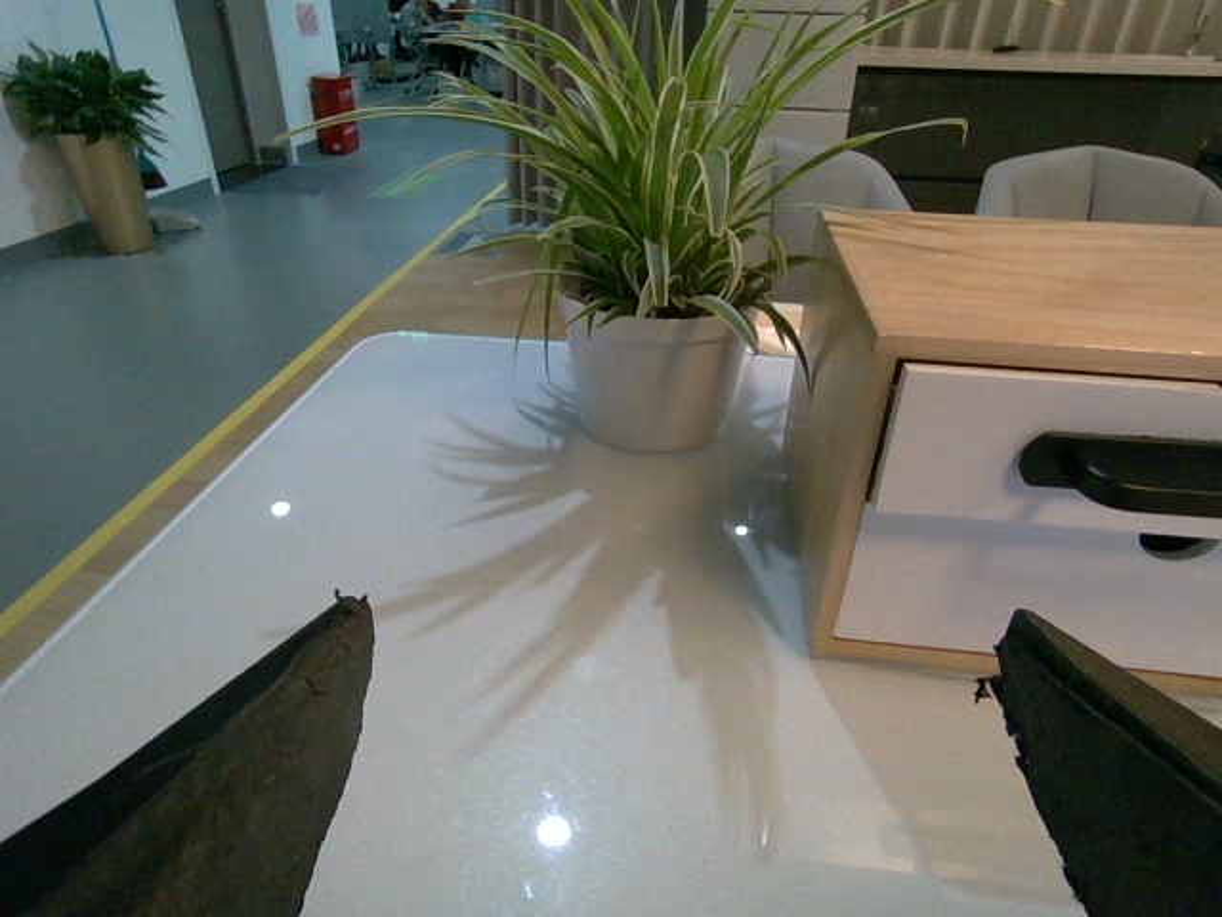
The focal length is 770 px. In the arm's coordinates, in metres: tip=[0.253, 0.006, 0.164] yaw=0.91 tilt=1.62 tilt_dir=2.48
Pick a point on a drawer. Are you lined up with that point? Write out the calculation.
Drawer: at (955, 451)
Going straight down, the gripper lands: below the image
Error right in the image ≈ 0.159 m
Error up in the image ≈ 0.243 m
Image right, in the arm's axes = (cos(yaw), sin(yaw)) = (cos(0.91), sin(0.91)) = (0.614, 0.790)
Image up, in the arm's axes = (-sin(yaw), cos(yaw)) = (-0.790, 0.614)
Move = error right * image right + error up * image up = 0.159 * (0.614, 0.790) + 0.243 * (-0.790, 0.614) = (-0.094, 0.275) m
Target = tip + move = (0.253, 0.006) + (-0.094, 0.275) = (0.159, 0.281) m
Length of the move = sqrt((-0.094)^2 + 0.275^2) = 0.291 m
Lined up (within 0.02 m)? 0.291 >= 0.02, so no
